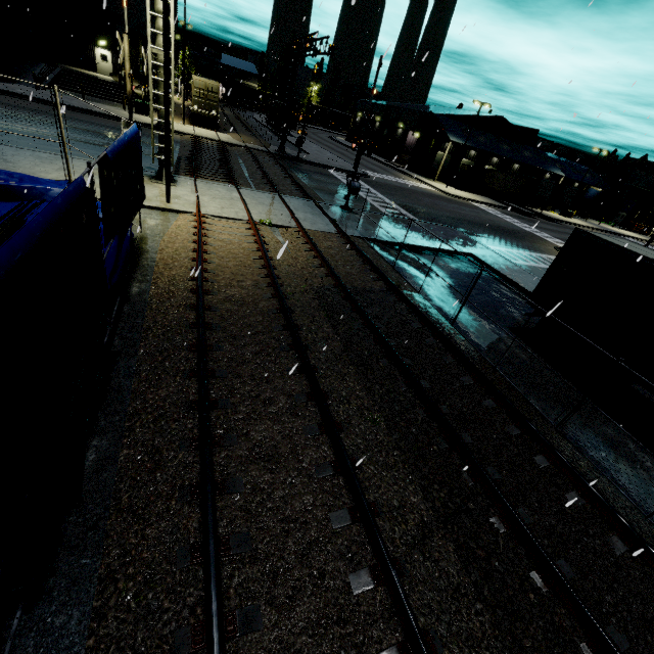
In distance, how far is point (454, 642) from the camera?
3795mm

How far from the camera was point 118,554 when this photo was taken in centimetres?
375

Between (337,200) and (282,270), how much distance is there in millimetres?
13795

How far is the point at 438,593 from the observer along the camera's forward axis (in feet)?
13.7

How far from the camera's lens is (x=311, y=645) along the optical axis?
3465 millimetres

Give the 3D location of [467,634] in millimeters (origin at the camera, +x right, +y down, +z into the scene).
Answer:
(1686, 3685, 3924)

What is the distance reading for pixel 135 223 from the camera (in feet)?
36.9

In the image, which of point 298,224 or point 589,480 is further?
point 298,224

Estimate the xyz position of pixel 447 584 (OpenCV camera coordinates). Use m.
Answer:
(1.59, 3.40, 4.32)

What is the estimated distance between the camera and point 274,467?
5.00 meters

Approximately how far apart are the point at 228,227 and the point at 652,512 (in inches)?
556

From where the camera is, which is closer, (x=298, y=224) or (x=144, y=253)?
(x=144, y=253)

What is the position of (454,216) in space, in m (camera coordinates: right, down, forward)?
(11.37, -9.91, 29.23)

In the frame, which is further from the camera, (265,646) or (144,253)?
(144,253)

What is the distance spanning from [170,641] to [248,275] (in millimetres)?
8150

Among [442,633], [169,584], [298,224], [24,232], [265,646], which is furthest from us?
[298,224]

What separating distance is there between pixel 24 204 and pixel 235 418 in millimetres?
9988

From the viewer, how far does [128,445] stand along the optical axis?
15.8 ft

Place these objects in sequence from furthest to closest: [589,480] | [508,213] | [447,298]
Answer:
1. [508,213]
2. [447,298]
3. [589,480]

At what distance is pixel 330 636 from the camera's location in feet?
11.7

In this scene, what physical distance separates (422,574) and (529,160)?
206ft

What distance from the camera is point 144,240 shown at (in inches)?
408

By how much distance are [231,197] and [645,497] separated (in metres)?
17.3
